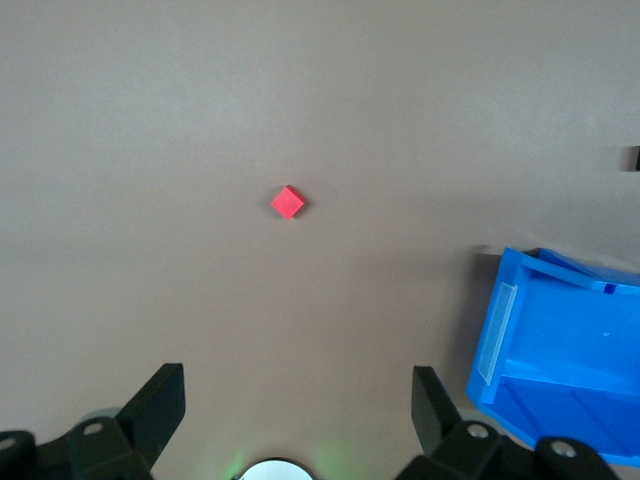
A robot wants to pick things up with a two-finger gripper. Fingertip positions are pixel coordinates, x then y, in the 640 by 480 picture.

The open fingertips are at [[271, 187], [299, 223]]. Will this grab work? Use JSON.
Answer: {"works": true}

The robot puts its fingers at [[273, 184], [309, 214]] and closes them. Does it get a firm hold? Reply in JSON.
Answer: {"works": true}

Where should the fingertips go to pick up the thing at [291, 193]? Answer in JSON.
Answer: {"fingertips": [[276, 188], [303, 214]]}

